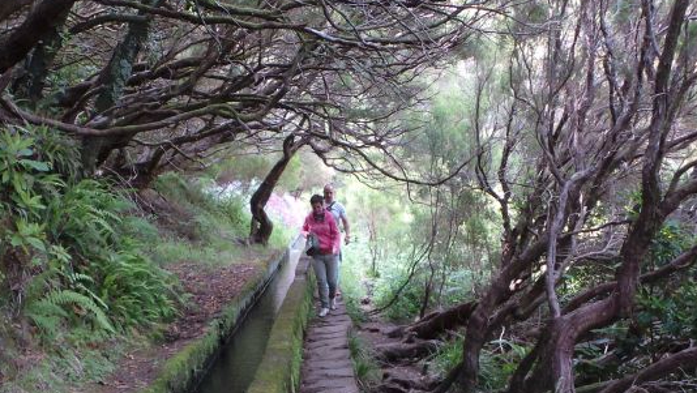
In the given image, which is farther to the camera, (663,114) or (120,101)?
(120,101)

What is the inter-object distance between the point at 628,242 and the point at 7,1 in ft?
15.2

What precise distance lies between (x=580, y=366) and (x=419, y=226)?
19.7 feet

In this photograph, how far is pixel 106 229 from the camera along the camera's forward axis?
26.3ft

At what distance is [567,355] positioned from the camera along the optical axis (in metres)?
5.82

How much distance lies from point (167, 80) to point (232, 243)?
16.3 ft

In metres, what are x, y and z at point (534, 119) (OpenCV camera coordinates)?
(2.19, -0.91, 8.45)

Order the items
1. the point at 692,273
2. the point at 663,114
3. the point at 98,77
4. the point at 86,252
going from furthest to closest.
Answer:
the point at 98,77, the point at 86,252, the point at 692,273, the point at 663,114

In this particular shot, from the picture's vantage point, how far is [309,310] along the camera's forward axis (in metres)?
10.2

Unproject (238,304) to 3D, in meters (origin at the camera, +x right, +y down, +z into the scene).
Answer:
(-1.54, 1.51, 9.97)

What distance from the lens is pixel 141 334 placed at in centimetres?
752

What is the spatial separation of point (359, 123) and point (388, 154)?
0.89 m

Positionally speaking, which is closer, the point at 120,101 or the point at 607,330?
the point at 607,330

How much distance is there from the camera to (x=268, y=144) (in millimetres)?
19053

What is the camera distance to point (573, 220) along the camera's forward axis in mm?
7781

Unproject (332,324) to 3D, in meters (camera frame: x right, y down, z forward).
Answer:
(-0.23, 1.74, 9.81)

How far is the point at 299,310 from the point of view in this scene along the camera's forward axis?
885cm

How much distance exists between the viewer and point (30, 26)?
461 centimetres

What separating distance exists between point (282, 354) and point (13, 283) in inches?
96.0

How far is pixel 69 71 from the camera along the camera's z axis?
37.1 feet

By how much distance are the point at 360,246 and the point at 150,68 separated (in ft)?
56.1

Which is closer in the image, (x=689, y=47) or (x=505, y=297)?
(x=689, y=47)

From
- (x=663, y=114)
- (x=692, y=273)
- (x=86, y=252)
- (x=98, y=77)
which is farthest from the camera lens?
(x=98, y=77)
